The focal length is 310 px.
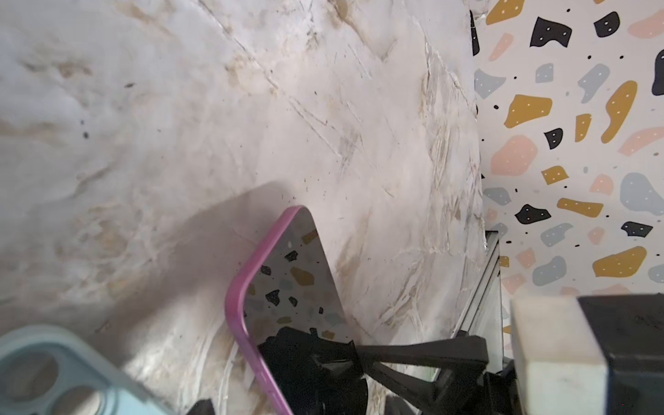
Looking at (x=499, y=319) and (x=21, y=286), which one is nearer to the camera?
(x=21, y=286)

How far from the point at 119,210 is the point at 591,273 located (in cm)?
62.6

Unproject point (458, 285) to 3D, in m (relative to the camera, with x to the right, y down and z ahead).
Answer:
(0.154, 0.093, 0.394)

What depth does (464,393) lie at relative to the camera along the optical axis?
7.37 inches

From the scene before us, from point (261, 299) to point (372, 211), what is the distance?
126mm

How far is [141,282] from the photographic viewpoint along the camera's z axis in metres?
0.104

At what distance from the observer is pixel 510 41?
0.454 meters

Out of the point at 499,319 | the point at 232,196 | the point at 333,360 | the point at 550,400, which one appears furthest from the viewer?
the point at 499,319

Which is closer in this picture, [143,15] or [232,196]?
[143,15]

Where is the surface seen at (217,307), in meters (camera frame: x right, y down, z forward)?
(-0.051, 0.041, 0.128)

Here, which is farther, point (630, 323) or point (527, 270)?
point (527, 270)

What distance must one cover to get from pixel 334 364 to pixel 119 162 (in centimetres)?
13.7

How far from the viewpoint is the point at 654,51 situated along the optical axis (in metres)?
0.399

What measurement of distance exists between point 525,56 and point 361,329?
0.417 meters

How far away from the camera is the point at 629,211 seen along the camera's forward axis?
0.459m

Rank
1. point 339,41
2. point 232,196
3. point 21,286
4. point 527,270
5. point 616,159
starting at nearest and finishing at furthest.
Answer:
point 21,286 → point 232,196 → point 339,41 → point 616,159 → point 527,270

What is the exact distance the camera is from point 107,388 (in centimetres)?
9.3

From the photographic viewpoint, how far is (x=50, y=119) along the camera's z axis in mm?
87

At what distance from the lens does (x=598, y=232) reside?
483 mm

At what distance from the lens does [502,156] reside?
508mm

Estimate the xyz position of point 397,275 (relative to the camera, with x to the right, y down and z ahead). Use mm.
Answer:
(53, 55, 264)

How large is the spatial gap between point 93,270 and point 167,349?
0.040 meters
